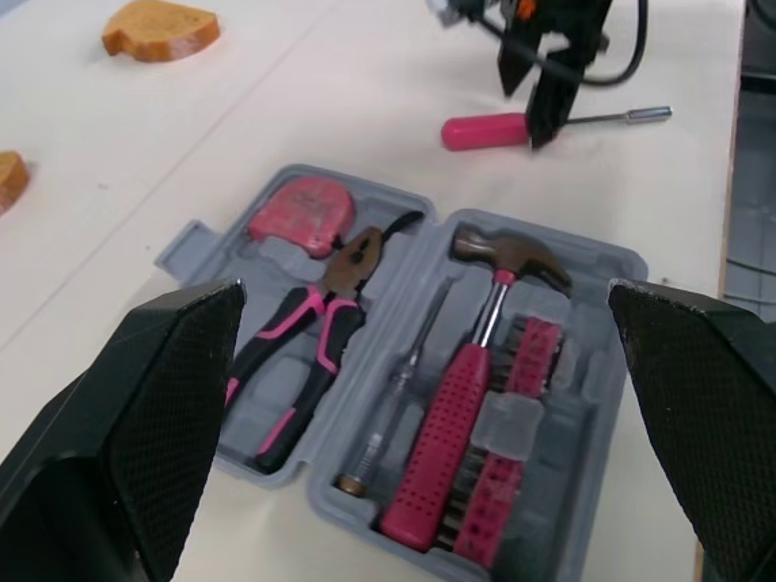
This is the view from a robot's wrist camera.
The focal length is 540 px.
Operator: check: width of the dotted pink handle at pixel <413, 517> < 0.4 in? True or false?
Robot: false
